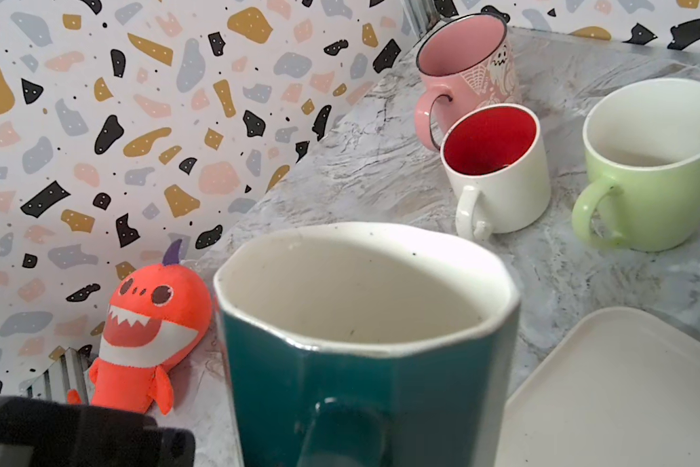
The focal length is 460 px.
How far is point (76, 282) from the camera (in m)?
0.638
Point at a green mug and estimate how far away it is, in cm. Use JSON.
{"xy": [656, 133], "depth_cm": 33.8}
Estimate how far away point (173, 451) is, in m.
0.144
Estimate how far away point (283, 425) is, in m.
0.104
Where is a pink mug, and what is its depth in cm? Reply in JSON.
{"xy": [479, 87], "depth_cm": 42.0}
